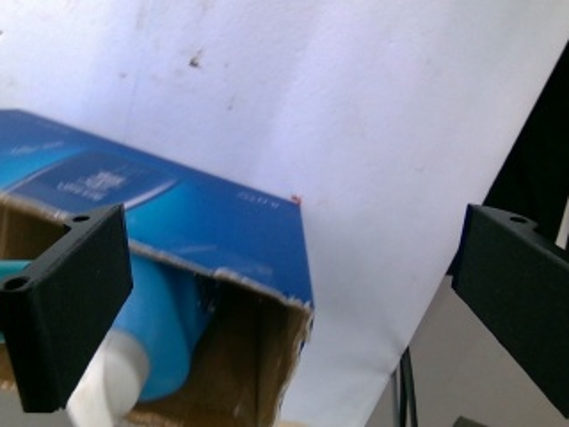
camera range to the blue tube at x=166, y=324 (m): 0.167
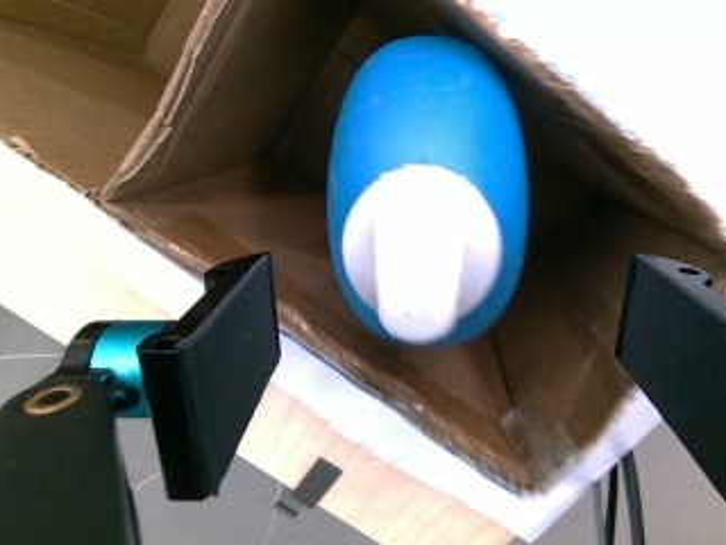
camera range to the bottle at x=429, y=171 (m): 0.096
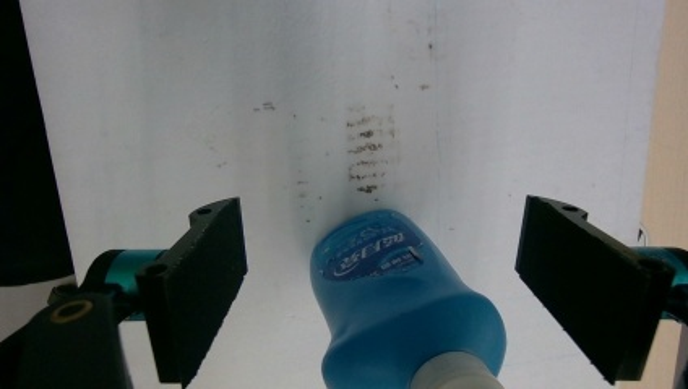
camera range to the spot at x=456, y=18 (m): 0.279
